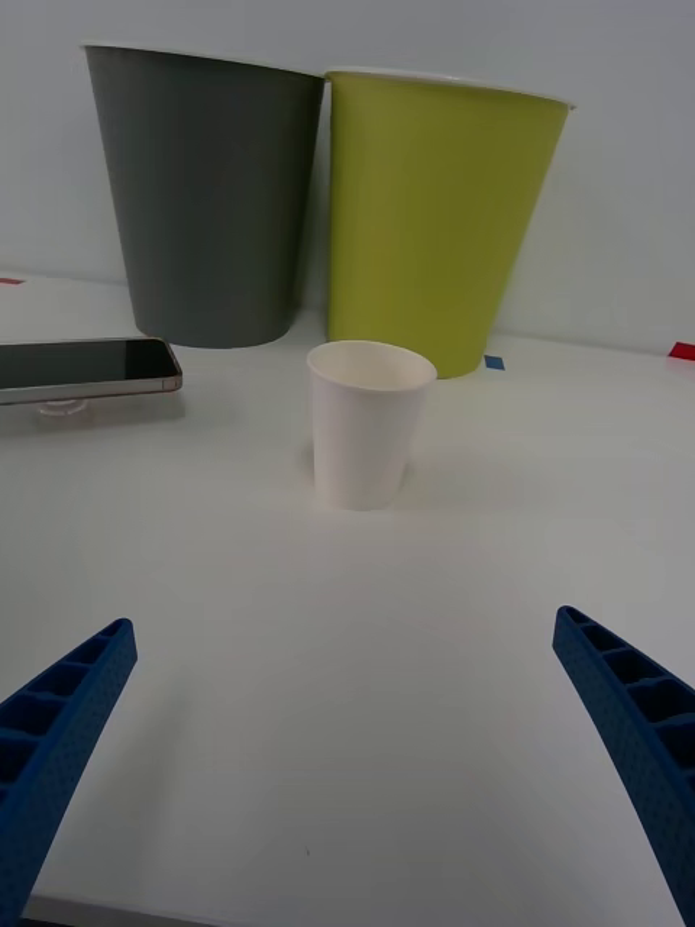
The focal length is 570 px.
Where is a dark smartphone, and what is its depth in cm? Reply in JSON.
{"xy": [80, 370], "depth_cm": 37.2}
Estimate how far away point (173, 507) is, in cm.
32.2
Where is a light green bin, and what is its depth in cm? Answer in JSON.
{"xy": [435, 219], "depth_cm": 44.1}
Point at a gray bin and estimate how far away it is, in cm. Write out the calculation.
Position in the image: (210, 204)
Opposite edges: (173, 343), (206, 58)
Size in pixels = √((206 − 173)² + (343 − 58)²) = 287 px
True size ≈ 23.0 cm
Depth = focal length × true size ÷ size in pixels = 570 × 23.0 ÷ 287 = 45.7 cm
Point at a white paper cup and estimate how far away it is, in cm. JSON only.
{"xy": [368, 419], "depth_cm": 29.3}
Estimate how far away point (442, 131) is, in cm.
40.2
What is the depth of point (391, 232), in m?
0.45
